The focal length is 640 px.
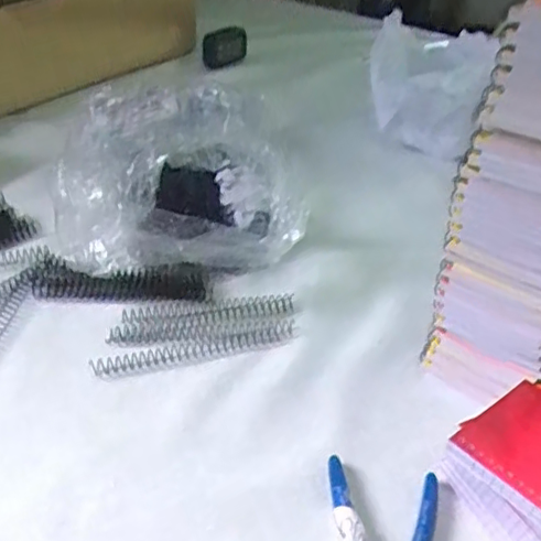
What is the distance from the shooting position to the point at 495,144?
0.38m

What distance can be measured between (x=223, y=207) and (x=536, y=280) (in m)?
0.32

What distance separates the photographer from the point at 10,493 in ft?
1.35

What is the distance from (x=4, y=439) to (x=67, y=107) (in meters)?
0.52

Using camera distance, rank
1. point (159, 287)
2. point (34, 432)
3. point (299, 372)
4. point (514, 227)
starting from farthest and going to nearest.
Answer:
point (159, 287) > point (299, 372) > point (34, 432) > point (514, 227)

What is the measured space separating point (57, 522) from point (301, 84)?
741 mm

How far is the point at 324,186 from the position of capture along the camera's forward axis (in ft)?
2.49

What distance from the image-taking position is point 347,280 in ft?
1.97

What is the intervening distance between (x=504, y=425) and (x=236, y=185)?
1.157 ft

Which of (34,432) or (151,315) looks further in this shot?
(151,315)

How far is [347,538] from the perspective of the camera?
0.38 meters

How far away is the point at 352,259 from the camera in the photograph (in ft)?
2.08

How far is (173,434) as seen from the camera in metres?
0.46

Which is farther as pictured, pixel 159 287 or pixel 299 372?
pixel 159 287

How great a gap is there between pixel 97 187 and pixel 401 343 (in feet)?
0.98

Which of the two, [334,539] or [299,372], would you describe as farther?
[299,372]

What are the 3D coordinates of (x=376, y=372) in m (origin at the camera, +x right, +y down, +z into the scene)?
(0.085, 0.082, 0.508)

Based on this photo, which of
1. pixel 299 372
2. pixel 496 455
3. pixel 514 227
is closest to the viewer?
pixel 496 455

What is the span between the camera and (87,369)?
48.8 centimetres

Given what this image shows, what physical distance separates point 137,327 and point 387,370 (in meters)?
0.21

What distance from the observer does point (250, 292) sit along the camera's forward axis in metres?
0.57

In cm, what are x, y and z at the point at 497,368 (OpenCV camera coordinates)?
(16.2, 7.0, 45.5)

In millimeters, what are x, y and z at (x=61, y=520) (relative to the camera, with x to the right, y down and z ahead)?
(-132, 158, 398)
